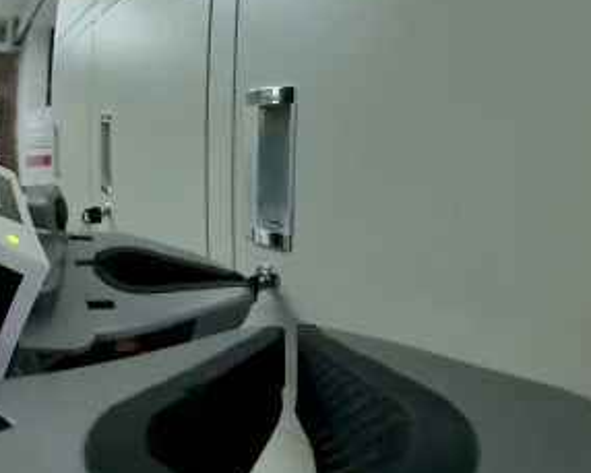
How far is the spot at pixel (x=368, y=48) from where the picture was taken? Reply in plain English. Estimated at 14.4 cm.
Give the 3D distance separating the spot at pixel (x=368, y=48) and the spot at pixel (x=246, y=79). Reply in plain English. About 9.3 cm, straight-line.
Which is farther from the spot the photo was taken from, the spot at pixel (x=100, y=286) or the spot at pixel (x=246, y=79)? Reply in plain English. I think the spot at pixel (x=246, y=79).
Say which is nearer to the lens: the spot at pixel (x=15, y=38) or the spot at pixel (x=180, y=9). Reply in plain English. The spot at pixel (x=180, y=9), I think.
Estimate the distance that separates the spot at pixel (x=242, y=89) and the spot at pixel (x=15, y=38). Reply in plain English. Straight line: 507.5 cm.
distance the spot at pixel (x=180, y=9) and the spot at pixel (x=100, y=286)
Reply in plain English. Around 24.4 cm, point to point.
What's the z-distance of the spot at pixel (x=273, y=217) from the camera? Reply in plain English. About 21.3 cm.
